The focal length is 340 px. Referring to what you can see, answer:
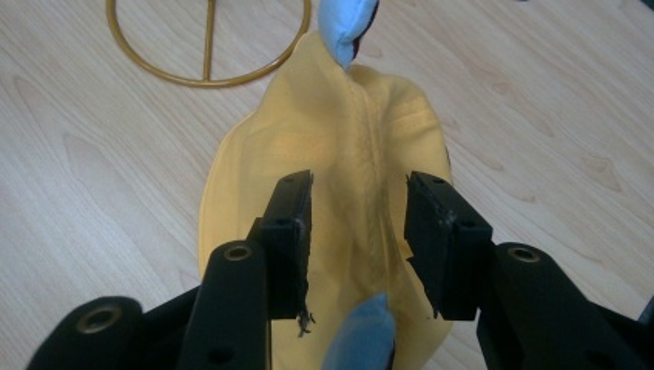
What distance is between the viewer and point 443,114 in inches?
10.66

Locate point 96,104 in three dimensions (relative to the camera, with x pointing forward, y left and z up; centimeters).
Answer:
(24.2, 16.7, 5.9)

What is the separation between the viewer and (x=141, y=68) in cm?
25.3

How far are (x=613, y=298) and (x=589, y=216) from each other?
61mm

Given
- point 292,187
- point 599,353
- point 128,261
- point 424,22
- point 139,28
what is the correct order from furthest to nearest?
point 424,22 > point 139,28 > point 128,261 > point 292,187 > point 599,353

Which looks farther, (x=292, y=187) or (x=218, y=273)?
(x=292, y=187)

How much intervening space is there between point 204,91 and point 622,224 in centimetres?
34.1

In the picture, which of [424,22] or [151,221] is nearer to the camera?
[151,221]

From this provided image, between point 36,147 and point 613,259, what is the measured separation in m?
0.426

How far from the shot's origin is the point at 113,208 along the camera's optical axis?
0.223 metres

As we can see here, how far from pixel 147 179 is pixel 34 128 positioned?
8.7 cm

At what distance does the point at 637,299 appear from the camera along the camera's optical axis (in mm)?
247

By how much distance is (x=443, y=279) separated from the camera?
0.077m

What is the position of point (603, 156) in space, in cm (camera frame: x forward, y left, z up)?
(27.7, -23.1, 2.4)

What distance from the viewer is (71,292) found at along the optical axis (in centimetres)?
20.7

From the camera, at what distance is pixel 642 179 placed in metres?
0.275

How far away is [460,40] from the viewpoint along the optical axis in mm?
293
